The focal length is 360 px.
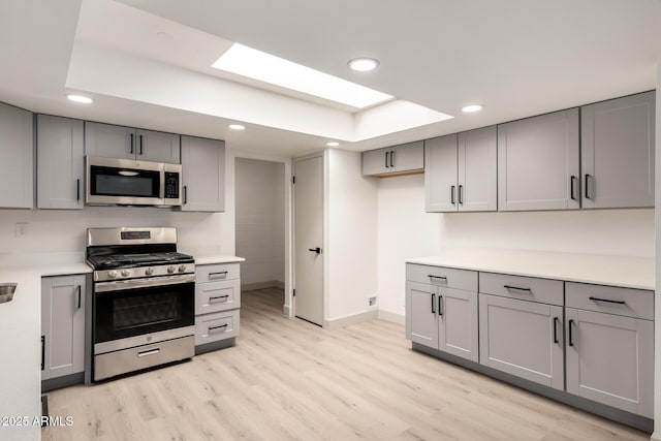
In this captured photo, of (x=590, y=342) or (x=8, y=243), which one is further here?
(x=8, y=243)

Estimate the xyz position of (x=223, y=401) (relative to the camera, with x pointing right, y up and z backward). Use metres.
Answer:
(-0.78, -1.32, -2.63)

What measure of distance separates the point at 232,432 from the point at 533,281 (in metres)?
2.35

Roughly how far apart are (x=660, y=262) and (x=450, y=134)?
2.03 meters

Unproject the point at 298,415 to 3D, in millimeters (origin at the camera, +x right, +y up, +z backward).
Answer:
(-214, -1326, -2439)

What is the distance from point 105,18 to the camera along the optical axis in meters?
2.13

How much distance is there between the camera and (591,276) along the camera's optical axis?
2525mm

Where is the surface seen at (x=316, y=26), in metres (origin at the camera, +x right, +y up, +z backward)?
(-0.06, 0.88, -1.62)

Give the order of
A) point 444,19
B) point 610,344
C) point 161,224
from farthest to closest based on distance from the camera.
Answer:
point 161,224 → point 610,344 → point 444,19

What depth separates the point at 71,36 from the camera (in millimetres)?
1660

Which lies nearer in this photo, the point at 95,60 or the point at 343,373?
the point at 95,60

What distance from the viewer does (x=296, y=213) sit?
478 cm

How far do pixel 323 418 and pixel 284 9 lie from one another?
2.39 meters

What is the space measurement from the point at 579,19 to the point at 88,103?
3.04 m

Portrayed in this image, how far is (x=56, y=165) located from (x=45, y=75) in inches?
42.1

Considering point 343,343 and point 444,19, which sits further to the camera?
point 343,343

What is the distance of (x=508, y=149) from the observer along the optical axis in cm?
316

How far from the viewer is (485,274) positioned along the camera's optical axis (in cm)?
298

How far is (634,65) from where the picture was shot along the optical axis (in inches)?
80.0

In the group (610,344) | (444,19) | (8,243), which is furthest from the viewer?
(8,243)

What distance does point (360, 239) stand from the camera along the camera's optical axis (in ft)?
15.1

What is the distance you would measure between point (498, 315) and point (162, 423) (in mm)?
2573

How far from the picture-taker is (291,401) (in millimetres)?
2631
